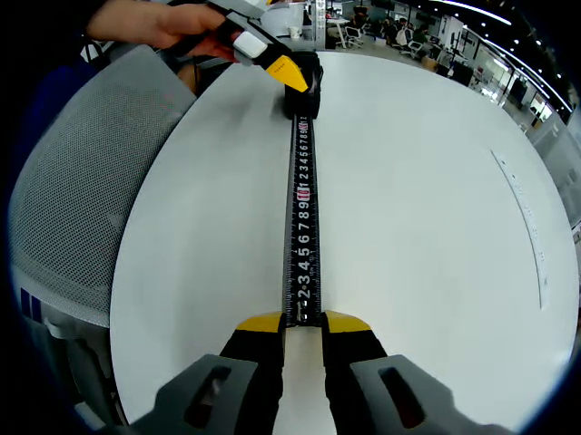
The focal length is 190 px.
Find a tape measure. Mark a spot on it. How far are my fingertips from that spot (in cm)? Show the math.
Where the fingertips would meet: pixel (303, 310), depth ≈ 12.5 cm
Tape measure: pixel (301, 299), depth ≈ 11.3 cm
Forward = object depth - fingertip depth = 11.3 - 12.5 = -1.2 cm
Right of the fingertips ≈ -0.1 cm
Down from the fingertips ≈ -1.4 cm
Straight-line distance = √(forward² + right² + down²) = √((-1.2)² + (-0.1)² + (-1.4)²) = 1.8 cm
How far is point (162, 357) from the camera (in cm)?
10.7
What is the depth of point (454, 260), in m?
0.132
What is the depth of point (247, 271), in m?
0.143
